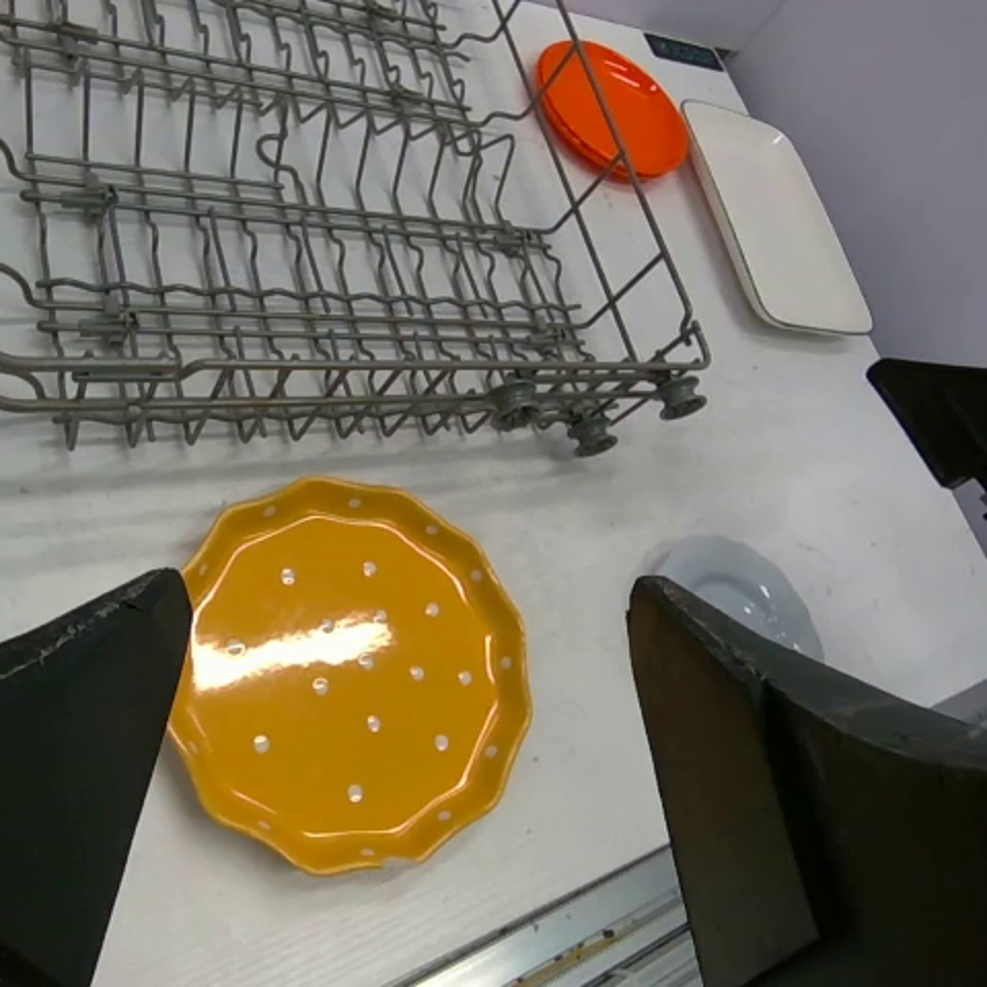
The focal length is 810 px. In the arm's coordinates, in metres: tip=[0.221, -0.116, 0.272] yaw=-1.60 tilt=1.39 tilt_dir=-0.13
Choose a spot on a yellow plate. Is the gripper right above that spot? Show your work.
Yellow plate: pixel (350, 720)
Spot straight below the gripper: (154, 778)
Error right in the picture ≈ 0.088 m
Error up in the picture ≈ 0.033 m
Picture right, in the arm's axes = (cos(yaw), sin(yaw)) = (cos(-1.60), sin(-1.60)) = (-0.029, -1.000)
Picture up, in the arm's axes = (-sin(yaw), cos(yaw)) = (1.000, -0.029)
Move = error right * picture right + error up * picture up = 0.088 * (-0.029, -1.000) + 0.033 * (1.000, -0.029) = (0.030, -0.089) m
Goal = tip + move = (0.221, -0.116) + (0.030, -0.089) = (0.251, -0.205) m
Distance to move = sqrt(0.030^2 + (-0.089)^2) = 0.094 m
Lined up (within 0.02 m)? 0.094 >= 0.02, so no
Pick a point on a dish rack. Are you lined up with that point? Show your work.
Dish rack: pixel (264, 210)
Spot straight below the gripper: (154, 778)
Error right in the picture ≈ 0.011 m
Error up in the picture ≈ 0.341 m
Picture right, in the arm's axes = (cos(yaw), sin(yaw)) = (cos(-1.60), sin(-1.60)) = (-0.029, -1.000)
Picture up, in the arm's axes = (-sin(yaw), cos(yaw)) = (1.000, -0.029)
Move = error right * picture right + error up * picture up = 0.011 * (-0.029, -1.000) + 0.341 * (1.000, -0.029) = (0.341, -0.021) m
Goal = tip + move = (0.221, -0.116) + (0.341, -0.021) = (0.562, -0.137) m
Distance to move = sqrt(0.341^2 + (-0.021)^2) = 0.342 m
Lined up (within 0.02 m)? 0.342 >= 0.02, so no
